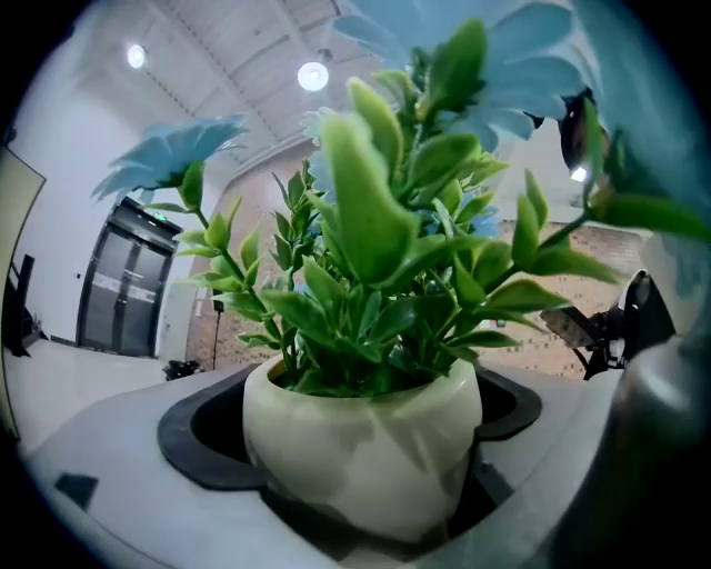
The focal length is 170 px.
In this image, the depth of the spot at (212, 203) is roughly 148.2 inches.
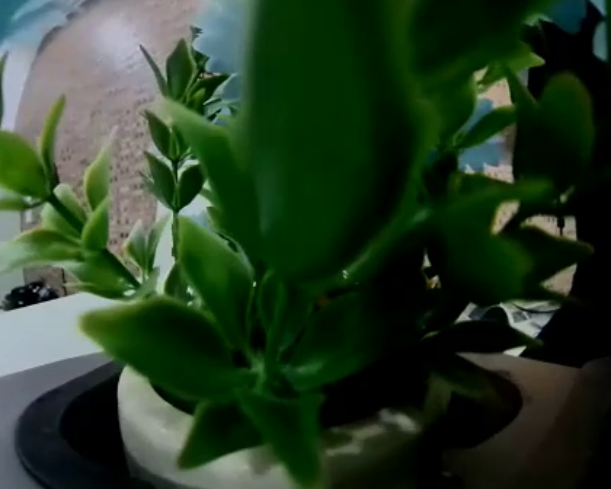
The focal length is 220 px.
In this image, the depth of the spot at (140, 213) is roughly 63.8 inches.
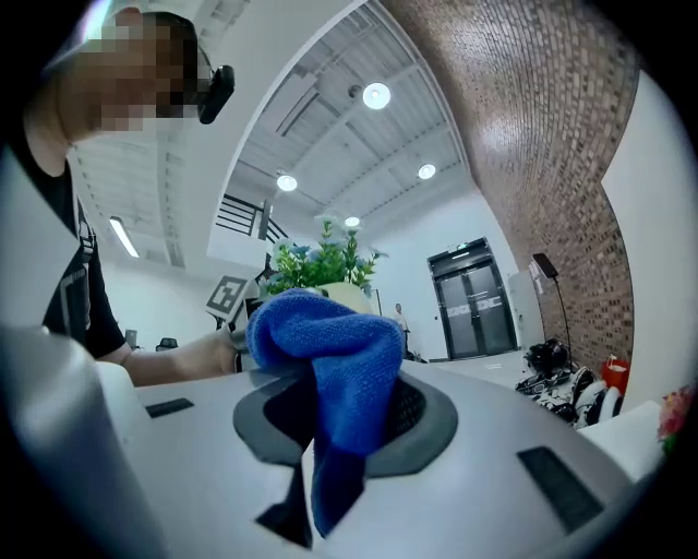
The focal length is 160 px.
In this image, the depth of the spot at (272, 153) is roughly 155.3 inches.
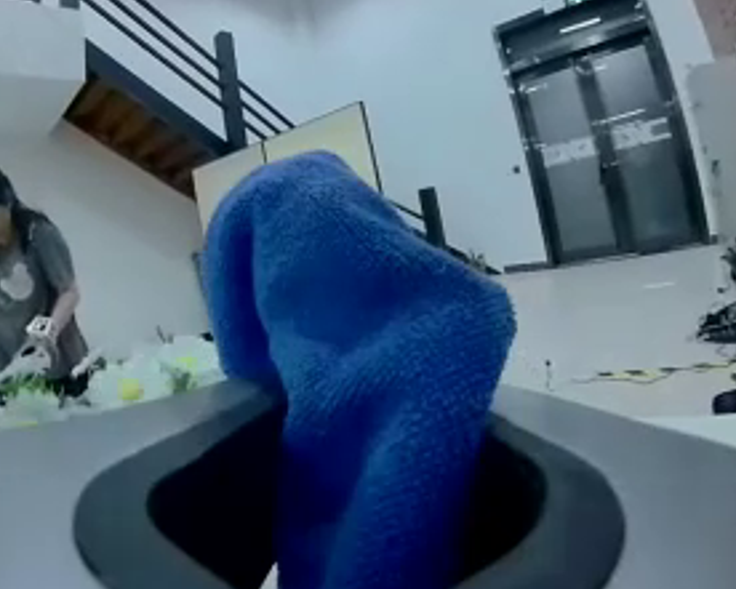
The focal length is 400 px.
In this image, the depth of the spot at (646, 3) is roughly 129.7 inches.
